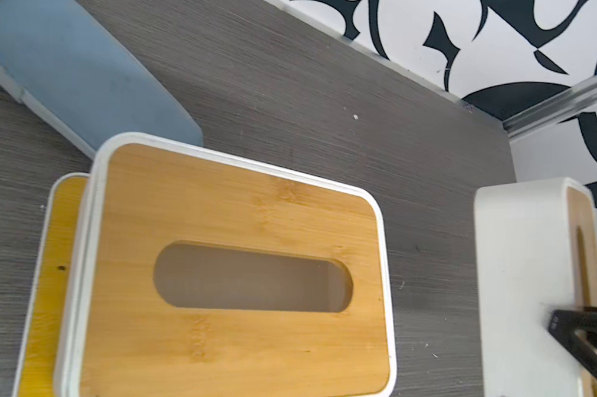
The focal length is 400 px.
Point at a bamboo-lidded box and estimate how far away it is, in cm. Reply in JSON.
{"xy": [230, 317], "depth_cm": 19.4}
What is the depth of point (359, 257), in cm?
25.0
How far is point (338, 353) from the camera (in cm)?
22.2
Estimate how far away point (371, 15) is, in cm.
57.5
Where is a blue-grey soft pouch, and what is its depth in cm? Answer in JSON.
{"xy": [49, 52], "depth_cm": 29.0}
